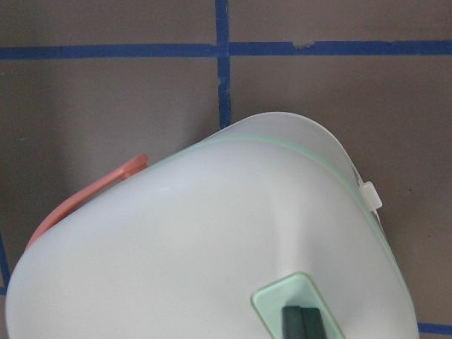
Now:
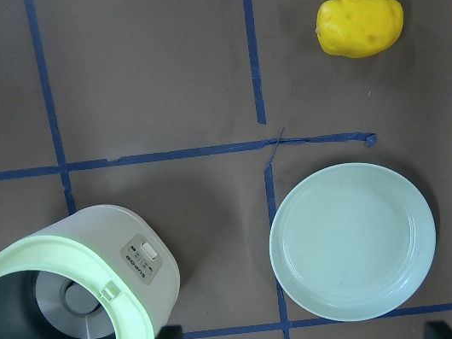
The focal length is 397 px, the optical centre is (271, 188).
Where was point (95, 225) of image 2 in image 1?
[309, 139]
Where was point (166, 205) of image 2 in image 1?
[369, 129]
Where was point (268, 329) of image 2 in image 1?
out of view
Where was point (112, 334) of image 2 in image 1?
hidden
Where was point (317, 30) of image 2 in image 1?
out of view
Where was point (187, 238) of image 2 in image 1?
[388, 185]
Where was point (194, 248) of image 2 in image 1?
[396, 202]
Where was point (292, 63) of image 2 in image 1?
out of view
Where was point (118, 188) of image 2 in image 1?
[301, 92]
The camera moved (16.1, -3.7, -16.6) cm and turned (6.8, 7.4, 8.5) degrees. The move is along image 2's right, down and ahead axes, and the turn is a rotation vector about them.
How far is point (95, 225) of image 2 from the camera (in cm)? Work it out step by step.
Same point in image 1: (309, 139)
Lens distortion: small
With the camera's turn undone = (309, 139) rotated by (-6.8, -7.4, -8.5) degrees = (254, 185)
Shift in x = 254 - 95 = 159 px
Pixels from centre = 254 - 271 = -17 px
Depth = (focal length * move right - pixels from centre * move ahead) / shift = (397 * 16.1 - (-17) * (-16.6)) / 159 = (6391.7 - 282.2) / 159 = 6109.5 / 159 = 38.4 cm
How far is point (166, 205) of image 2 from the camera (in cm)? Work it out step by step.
Same point in image 1: (369, 129)
Lens distortion: small
With the camera's turn undone = (369, 129) rotated by (-6.8, -7.4, -8.5) degrees = (309, 168)
Shift in x = 309 - 166 = 143 px
Pixels from centre = 309 - 271 = 38 px
Depth = (focal length * move right - pixels from centre * move ahead) / shift = (397 * 16.1 - 38 * (-16.6)) / 143 = (6391.7 - (-630.8)) / 143 = 7022.5 / 143 = 49.1 cm
